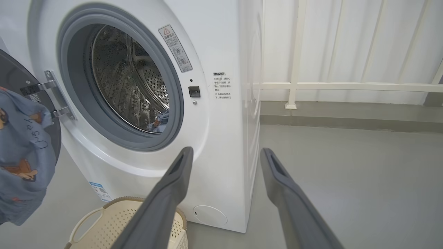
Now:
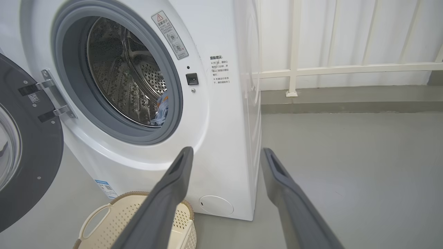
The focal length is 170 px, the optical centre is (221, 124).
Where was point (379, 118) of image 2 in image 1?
[375, 135]
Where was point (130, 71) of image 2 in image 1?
[133, 75]
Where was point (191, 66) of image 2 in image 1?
[194, 79]
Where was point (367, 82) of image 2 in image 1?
[365, 99]
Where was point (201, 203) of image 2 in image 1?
[195, 212]
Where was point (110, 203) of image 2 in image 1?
[103, 207]
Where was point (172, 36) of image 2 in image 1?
[177, 50]
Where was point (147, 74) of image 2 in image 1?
[150, 79]
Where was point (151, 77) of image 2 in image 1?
[153, 82]
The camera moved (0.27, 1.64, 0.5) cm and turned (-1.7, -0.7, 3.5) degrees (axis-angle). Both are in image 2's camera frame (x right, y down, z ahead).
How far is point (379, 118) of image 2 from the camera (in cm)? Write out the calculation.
Match in image 1: (375, 135)
Lens distortion: too large to triangulate
Depth: about 89.5 cm
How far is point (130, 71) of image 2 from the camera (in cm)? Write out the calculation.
Match in image 1: (133, 75)
Lens distortion: small
Corrected for the turn = (133, 75) rotated by (1.7, 0.7, -3.5) degrees = (132, 75)
Parallax in y = 75 - 71 = 4 px, too small to triangulate
Depth: about 66.6 cm
